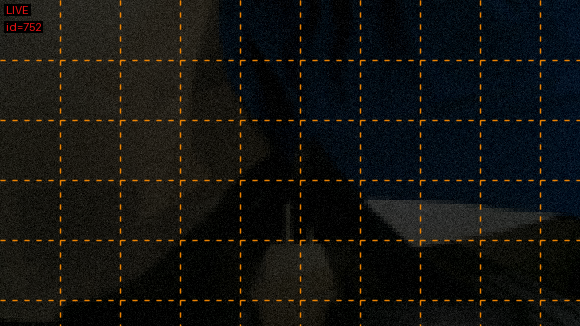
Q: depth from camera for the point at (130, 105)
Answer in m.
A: About 0.11 meters
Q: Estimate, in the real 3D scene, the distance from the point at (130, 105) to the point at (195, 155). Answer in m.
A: About 0.04 meters
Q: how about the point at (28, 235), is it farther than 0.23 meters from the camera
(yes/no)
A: No
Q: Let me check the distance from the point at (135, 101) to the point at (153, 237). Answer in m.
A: About 0.07 meters
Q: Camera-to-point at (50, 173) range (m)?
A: About 0.11 meters
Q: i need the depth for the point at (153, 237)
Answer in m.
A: About 0.12 meters
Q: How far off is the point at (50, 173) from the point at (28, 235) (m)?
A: About 0.03 meters
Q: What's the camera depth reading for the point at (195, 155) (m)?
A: About 0.12 meters
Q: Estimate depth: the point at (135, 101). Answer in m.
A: About 0.11 meters
